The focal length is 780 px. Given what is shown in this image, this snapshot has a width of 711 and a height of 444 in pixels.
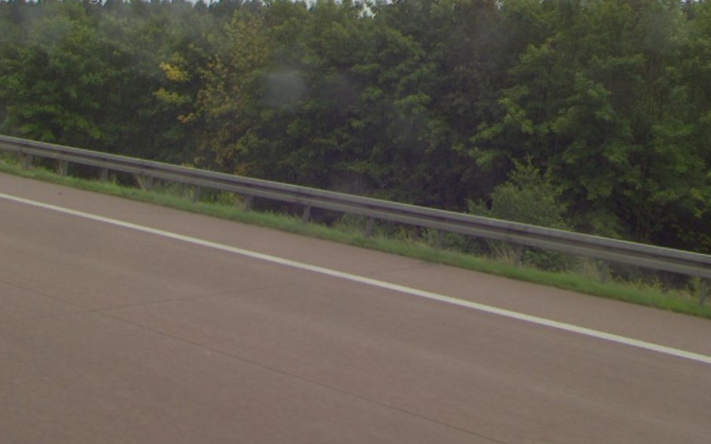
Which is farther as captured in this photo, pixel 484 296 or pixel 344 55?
pixel 344 55

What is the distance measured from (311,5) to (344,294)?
1682 inches

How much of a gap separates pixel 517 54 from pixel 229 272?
39282 mm

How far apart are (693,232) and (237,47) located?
32.2 metres

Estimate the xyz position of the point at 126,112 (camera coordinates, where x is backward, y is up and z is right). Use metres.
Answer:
(-55.16, 7.53, -16.42)

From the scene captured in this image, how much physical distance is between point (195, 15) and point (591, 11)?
27280 mm

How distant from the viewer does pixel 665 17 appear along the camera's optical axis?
37027 millimetres

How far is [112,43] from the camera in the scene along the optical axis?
5434 centimetres

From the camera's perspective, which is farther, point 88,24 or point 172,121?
point 88,24

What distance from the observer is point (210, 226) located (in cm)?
1279

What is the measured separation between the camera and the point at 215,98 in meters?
50.4

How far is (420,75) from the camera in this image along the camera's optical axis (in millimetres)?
42228

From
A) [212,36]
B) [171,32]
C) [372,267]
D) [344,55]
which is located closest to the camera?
[372,267]

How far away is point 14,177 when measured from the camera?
54.9 ft

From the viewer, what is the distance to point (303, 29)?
49.7 metres

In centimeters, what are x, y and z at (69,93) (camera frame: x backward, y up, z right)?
(-5384, 862, -2007)

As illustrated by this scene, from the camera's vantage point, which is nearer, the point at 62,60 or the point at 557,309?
the point at 557,309

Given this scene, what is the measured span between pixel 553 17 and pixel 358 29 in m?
11.4

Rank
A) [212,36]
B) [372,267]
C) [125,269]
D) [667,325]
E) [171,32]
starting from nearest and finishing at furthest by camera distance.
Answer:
[125,269]
[667,325]
[372,267]
[212,36]
[171,32]

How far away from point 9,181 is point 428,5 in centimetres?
3368

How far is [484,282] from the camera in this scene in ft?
34.8

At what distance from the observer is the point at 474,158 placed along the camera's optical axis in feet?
141

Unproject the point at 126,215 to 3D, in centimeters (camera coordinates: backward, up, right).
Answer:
(-1269, 11, -373)
